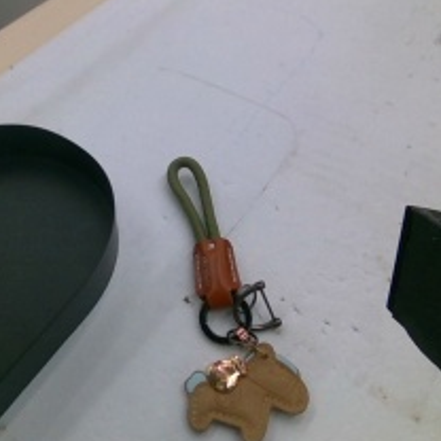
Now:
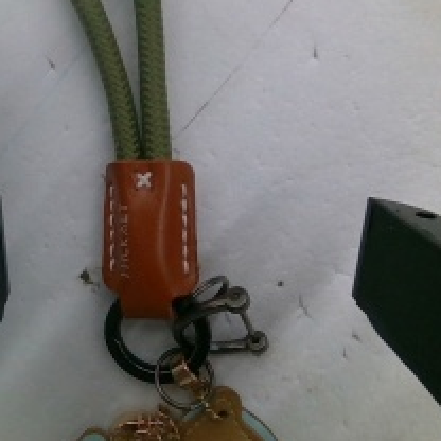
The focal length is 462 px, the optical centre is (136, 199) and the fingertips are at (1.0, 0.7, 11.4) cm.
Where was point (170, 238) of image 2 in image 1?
[225, 267]
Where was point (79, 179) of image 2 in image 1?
[180, 258]
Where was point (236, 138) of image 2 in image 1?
[248, 240]
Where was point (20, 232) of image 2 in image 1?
[153, 281]
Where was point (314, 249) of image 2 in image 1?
[295, 283]
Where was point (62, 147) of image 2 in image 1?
[171, 246]
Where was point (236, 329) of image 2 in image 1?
[265, 320]
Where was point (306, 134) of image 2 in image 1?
[280, 236]
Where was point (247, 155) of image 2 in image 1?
[255, 245]
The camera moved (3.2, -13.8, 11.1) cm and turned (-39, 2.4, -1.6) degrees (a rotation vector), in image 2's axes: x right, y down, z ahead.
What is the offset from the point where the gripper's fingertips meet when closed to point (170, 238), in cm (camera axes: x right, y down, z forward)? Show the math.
Same point in image 1: (225, 267)
Lens distortion: small
Corrected for the turn = (225, 267) rotated by (39, -2.4, 1.6) degrees = (219, -71)
Disparity in y = -71 - 238 = -309 px
Pixels from centre = -71 - 199 = -270 px
Depth = (focal length * move down - pixels from centre * move ahead) / disparity = (462 * (-13.8) - (-270) * 11.1) / (-309) = (-6375.6 - (-2997)) / (-309) = -3378.6 / (-309) = 10.9 cm
Right of the camera = (x - centre x) * depth / focal length = (170 - 136) * 10.9 / 462 = 0.8 cm
Down from the camera = (y - centre y) * depth / focal length = (238 - 199) * 10.9 / 462 = 0.9 cm
Offset = (right, down, depth) - fingertips = (0.8, 0.9, 10.9) - (1.0, 0.7, 11.4) = (-0.2, 0.2, -0.5) cm
Would the fingertips close on that exact spot? yes
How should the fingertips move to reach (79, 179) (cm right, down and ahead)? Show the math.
Same point in image 1: (180, 258)
Lens distortion: small
Corrected for the turn = (180, 258) rotated by (39, -2.4, 1.6) degrees = (168, -85)
Disparity in y = -85 - 179 = -264 px
Pixels from centre = -85 - 199 = -284 px
Depth = (focal length * move down - pixels from centre * move ahead) / disparity = (462 * (-13.8) - (-284) * 11.1) / (-264) = (-6375.6 - (-3152.4)) / (-264) = -3223.2 / (-264) = 12.2 cm
Right of the camera = (x - centre x) * depth / focal length = (79 - 136) * 12.2 / 462 = -1.5 cm
Down from the camera = (y - centre y) * depth / focal length = (179 - 199) * 12.2 / 462 = -0.5 cm
Offset = (right, down, depth) - fingertips = (-1.5, -0.5, 12.2) - (1.0, 0.7, 11.4) = (-2.5, -1.2, 0.8) cm
Would the fingertips close on that exact spot? maybe
